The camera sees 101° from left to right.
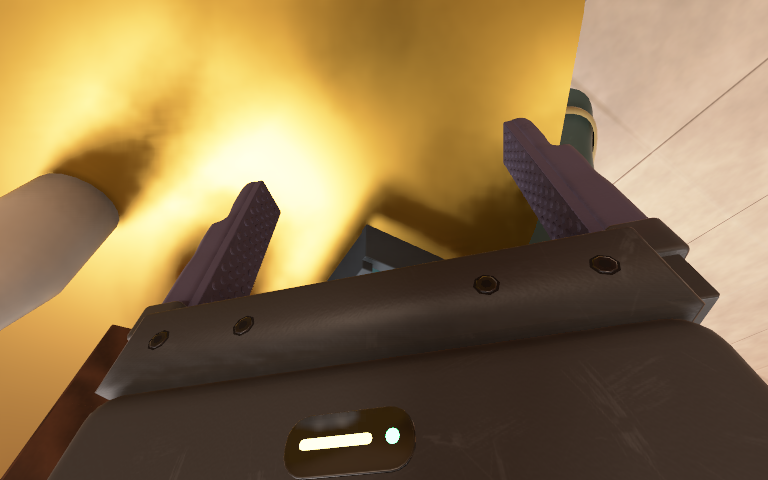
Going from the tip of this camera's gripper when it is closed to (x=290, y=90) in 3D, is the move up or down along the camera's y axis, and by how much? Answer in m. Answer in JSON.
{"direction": "up", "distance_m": 0.055}

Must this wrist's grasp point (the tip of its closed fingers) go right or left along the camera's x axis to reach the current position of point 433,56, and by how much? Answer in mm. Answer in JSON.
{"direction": "right", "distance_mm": 29}

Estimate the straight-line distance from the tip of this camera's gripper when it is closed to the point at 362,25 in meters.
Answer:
0.081

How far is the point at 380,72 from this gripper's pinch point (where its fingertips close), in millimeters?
70

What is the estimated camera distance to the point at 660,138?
1.023 meters

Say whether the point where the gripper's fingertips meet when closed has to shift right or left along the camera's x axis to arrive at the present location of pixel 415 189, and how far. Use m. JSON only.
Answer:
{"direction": "right", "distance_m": 0.024}

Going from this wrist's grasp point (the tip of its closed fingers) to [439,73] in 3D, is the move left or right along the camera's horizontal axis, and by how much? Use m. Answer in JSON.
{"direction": "right", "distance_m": 0.033}

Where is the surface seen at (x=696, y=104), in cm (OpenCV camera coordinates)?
(93.9, -40.7, 95.3)

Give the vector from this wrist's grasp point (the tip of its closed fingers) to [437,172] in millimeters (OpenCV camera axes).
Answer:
(39, -15, 74)

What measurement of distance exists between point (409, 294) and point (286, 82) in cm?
16.8

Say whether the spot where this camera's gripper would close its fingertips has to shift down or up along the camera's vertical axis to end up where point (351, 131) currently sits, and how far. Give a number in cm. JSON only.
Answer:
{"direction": "up", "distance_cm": 3.7}

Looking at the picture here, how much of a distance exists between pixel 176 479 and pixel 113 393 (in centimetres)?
2.9

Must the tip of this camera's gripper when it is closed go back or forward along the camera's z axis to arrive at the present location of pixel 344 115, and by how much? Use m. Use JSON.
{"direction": "forward", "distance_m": 0.046}

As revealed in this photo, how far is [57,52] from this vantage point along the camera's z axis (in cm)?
17.0

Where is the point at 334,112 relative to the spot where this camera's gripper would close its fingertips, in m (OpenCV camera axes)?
(-0.029, -0.046, 0.045)

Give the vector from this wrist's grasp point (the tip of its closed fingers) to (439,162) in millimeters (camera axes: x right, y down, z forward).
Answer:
(39, -21, 69)

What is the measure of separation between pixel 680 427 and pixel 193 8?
22.5 cm

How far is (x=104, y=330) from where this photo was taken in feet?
1.122

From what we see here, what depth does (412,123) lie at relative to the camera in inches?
7.86

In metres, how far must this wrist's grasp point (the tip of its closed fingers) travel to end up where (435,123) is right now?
0.073
